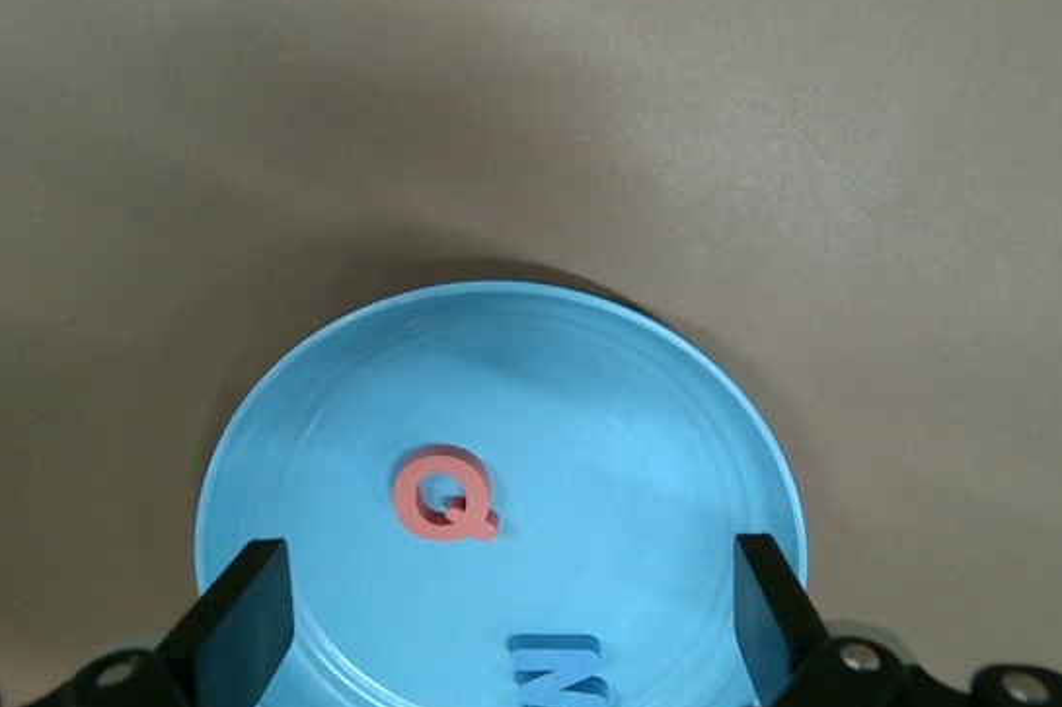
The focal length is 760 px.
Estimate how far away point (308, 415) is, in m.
0.246
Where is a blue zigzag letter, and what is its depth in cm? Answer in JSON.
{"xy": [556, 667], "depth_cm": 26.5}
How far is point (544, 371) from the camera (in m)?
0.246
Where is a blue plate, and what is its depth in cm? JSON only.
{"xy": [626, 454], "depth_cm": 25.4}
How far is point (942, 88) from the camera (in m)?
0.234
